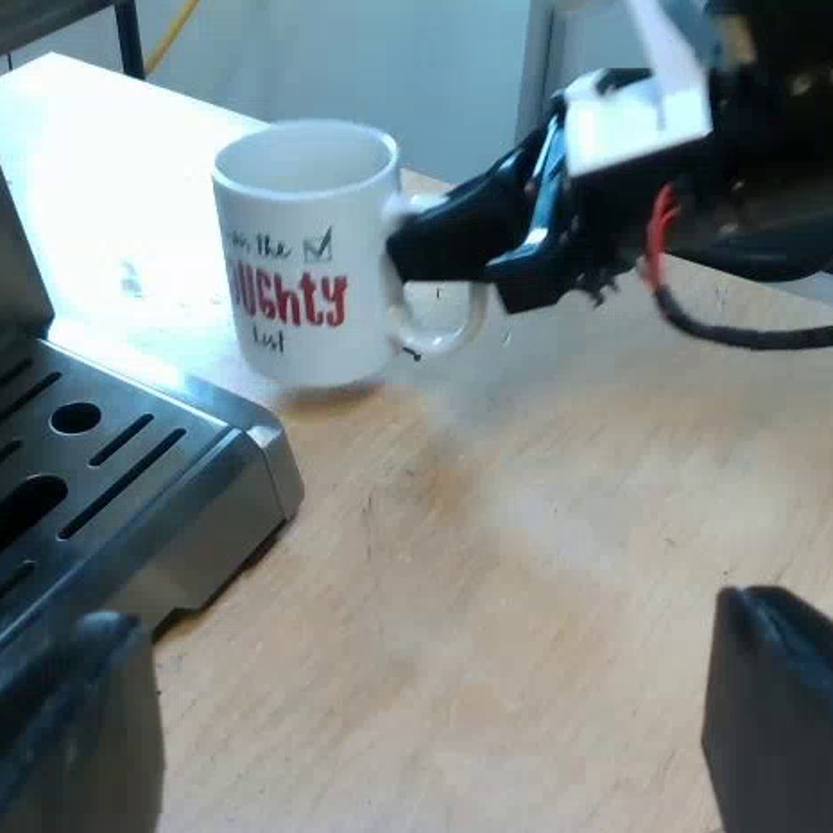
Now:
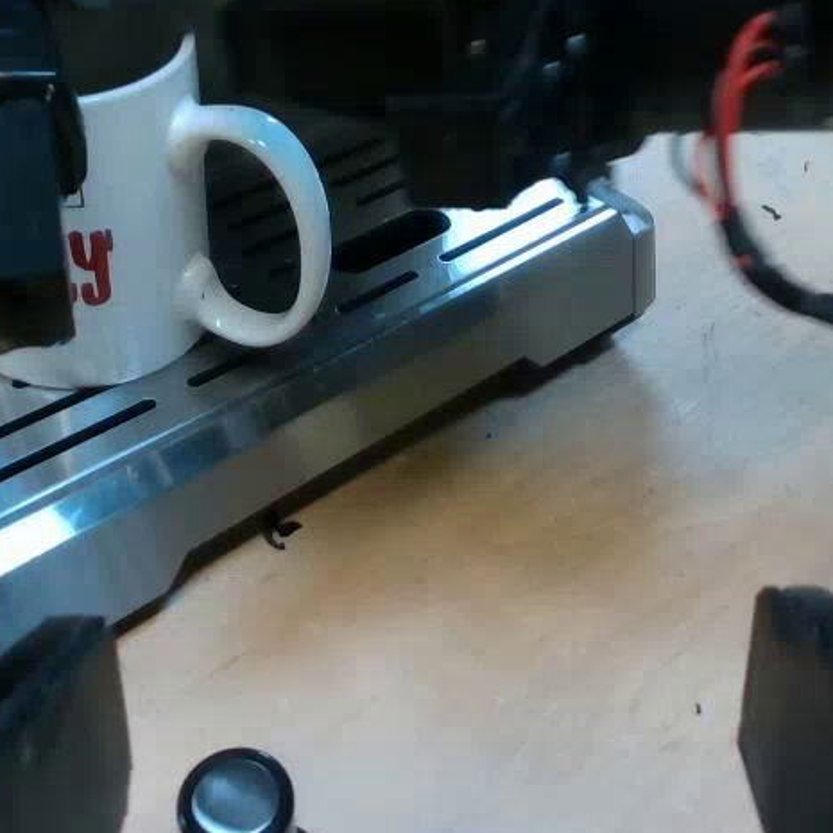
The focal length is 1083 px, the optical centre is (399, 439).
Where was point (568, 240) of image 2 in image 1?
[195, 478]
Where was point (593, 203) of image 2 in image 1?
[220, 426]
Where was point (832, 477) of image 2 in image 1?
[497, 643]
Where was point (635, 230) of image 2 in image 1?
[261, 442]
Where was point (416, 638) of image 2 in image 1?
out of view
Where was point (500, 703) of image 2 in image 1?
out of view
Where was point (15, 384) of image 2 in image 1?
out of view
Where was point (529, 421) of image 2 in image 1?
[199, 661]
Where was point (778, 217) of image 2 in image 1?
[418, 358]
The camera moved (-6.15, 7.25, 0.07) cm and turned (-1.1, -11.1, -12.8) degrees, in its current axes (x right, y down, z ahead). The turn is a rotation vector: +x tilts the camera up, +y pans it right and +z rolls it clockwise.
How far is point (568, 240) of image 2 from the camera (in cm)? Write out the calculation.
Same point in image 1: (195, 478)
Lens distortion: small
Without the rotation = (195, 478) rotated by (1.1, 11.1, 12.8) degrees = (404, 435)
Shift in y = 435 - 240 = 195 px
Pixels from centre = 435 - 439 = -4 px
Depth = (focal length * move down - pixels from centre * move ahead) / shift = (1083 * 7.25 - (-4) * 0.07) / 195 = (7851.75 - (-0.28)) / 195 = 7852.03 / 195 = 40.3 cm
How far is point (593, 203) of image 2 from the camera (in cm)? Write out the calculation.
Same point in image 1: (220, 426)
Lens distortion: small
Without the rotation = (220, 426) rotated by (1.1, 11.1, 12.8) degrees = (439, 390)
Shift in y = 390 - 203 = 187 px
Pixels from centre = 390 - 439 = -49 px
Depth = (focal length * move down - pixels from centre * move ahead) / shift = (1083 * 7.25 - (-49) * 0.07) / 187 = (7851.75 - (-3.43)) / 187 = 7855.18 / 187 = 42.0 cm
